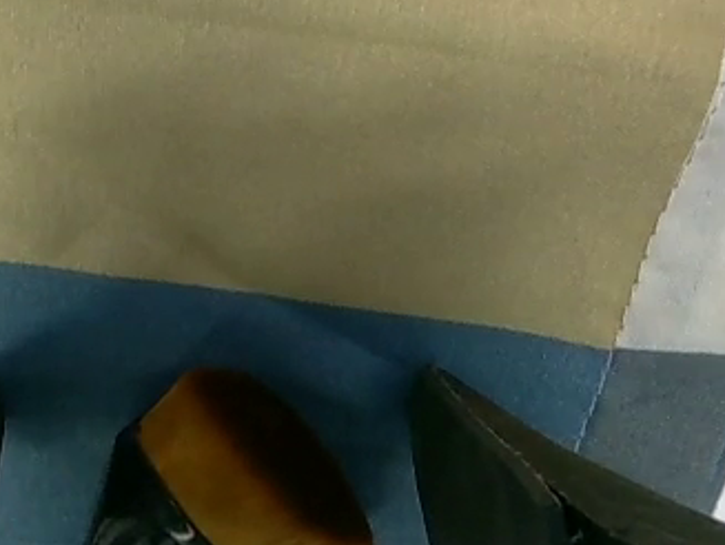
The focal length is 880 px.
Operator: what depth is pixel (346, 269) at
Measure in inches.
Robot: 5.7 inches
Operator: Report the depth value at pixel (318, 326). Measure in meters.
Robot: 0.149 meters
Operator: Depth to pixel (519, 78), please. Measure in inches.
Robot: 5.4 inches
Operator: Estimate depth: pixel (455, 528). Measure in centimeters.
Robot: 12.6 centimeters
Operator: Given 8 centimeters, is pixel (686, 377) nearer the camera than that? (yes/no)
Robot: no
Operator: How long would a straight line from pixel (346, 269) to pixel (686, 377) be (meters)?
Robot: 0.063 meters
